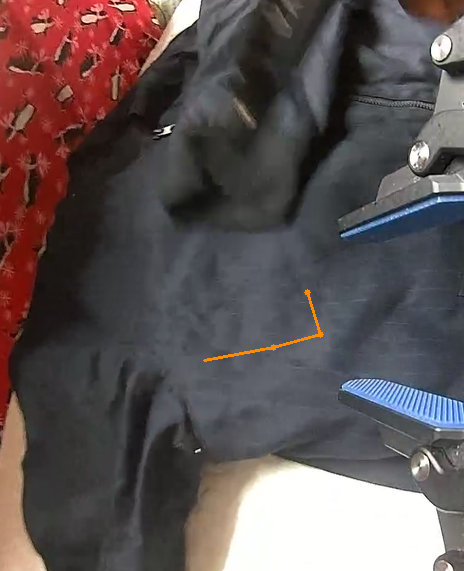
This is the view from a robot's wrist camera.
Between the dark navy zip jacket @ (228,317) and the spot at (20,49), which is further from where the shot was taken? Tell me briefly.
It would be the spot at (20,49).

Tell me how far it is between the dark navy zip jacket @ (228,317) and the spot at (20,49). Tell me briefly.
39.9cm

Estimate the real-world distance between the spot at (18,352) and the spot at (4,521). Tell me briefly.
It comes to 17.6cm.

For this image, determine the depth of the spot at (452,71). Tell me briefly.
Approximately 6.5cm.

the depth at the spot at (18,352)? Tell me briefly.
Its depth is about 24.3cm.

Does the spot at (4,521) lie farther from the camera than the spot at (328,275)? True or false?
true

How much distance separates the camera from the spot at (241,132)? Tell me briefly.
Maybe 22.0cm.

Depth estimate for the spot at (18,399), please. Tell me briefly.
It's about 22.1cm away.

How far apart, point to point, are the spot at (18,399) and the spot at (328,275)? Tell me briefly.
I'd say 21.6cm.

